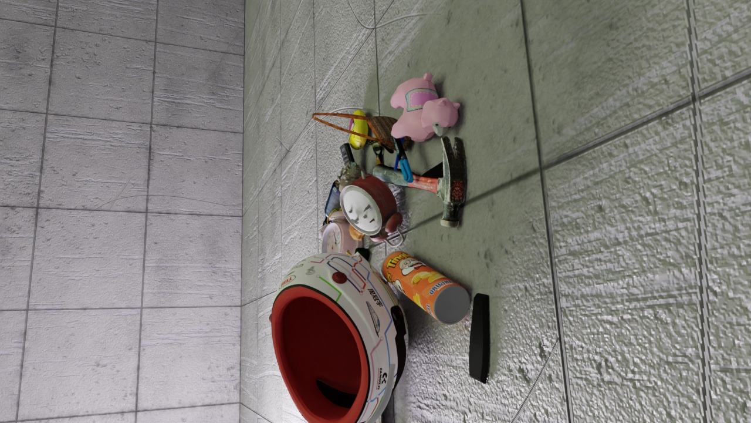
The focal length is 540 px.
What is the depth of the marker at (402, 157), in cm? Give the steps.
Edges: (395, 138), (406, 182)
Actual size across the line of sight ~ 8.2 cm
Apparent size = sqrt((406 - 395)**2 + (182 - 138)**2) = 45 px
Depth = focal length * actual size / apparent size = 540 * 8.2 / 45 = 98.4 cm
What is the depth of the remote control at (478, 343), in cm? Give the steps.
Edges: (479, 293), (479, 381)
Actual size across the line of sight ~ 12.7 cm
Apparent size = 381 - 293 = 88 px
Depth = focal length * actual size / apparent size = 540 * 12.7 / 88 = 77.9 cm
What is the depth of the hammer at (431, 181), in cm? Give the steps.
Edges: (371, 173), (466, 173)
Actual size across the line of sight ~ 17.3 cm
Apparent size = 466 - 371 = 95 px
Depth = focal length * actual size / apparent size = 540 * 17.3 / 95 = 98.3 cm
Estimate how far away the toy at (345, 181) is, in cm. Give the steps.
Edges: (351, 162), (352, 238)
Actual size across the line of sight ~ 16.7 cm
Apparent size = sqrt((352 - 351)**2 + (238 - 162)**2) = 76 px
Depth = focal length * actual size / apparent size = 540 * 16.7 / 76 = 118.7 cm
